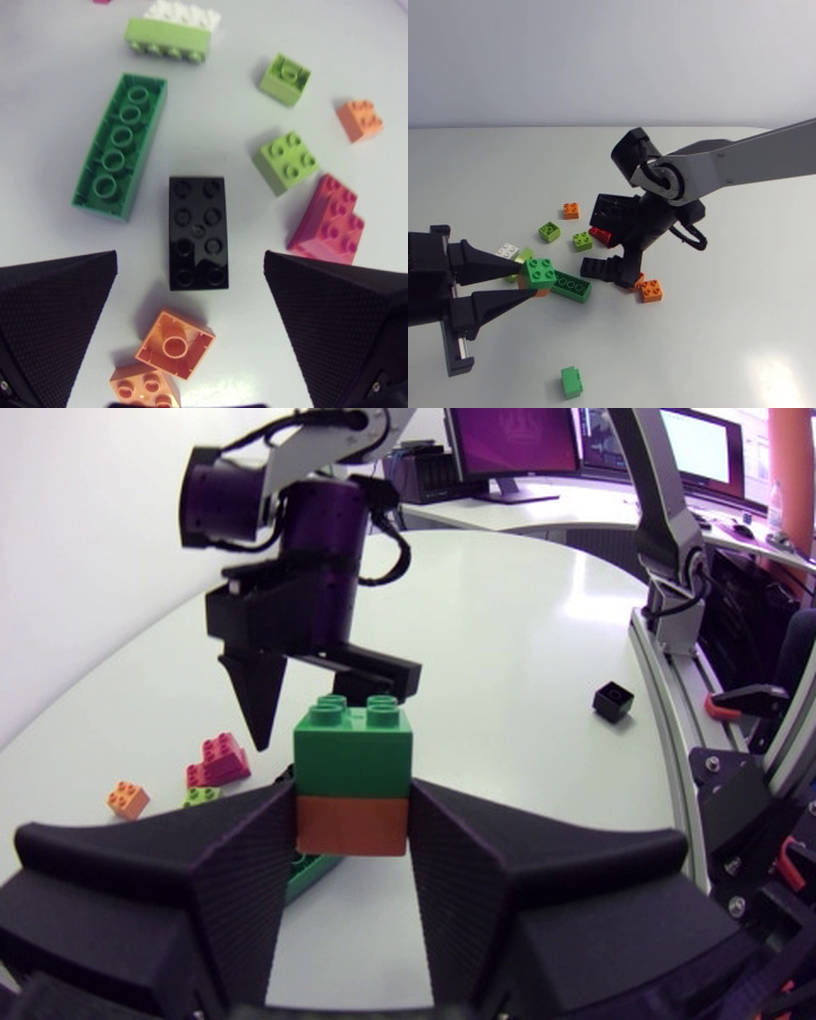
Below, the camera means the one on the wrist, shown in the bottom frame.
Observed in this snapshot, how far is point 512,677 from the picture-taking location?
0.415 m

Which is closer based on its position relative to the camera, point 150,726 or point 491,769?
point 491,769

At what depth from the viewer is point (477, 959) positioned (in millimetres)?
55

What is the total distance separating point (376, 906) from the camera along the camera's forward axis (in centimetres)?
23.3

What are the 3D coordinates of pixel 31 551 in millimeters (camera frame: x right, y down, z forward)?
(-632, -269, 373)

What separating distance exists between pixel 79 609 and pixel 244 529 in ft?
1.992

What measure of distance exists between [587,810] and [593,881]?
0.262m

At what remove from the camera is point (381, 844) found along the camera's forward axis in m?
0.110

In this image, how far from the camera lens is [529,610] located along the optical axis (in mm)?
534

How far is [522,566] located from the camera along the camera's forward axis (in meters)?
0.683

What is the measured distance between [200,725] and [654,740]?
482 mm

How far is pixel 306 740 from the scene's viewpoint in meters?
0.101

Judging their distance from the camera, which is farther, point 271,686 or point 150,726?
point 150,726

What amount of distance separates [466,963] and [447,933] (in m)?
0.012

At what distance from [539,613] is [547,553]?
304 millimetres

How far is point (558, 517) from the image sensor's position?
40.71 inches

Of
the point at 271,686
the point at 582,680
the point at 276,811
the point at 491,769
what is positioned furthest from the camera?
the point at 582,680

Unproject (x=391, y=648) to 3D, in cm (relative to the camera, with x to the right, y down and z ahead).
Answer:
(-2.0, -8.3, 48.5)

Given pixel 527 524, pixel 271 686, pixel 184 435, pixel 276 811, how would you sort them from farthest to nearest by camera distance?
pixel 527 524 → pixel 184 435 → pixel 271 686 → pixel 276 811

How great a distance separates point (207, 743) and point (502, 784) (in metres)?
0.262

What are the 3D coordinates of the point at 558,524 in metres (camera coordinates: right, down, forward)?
(0.464, -0.540, 0.983)

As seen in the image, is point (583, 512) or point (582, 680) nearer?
point (582, 680)

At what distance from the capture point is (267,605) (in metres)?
0.190
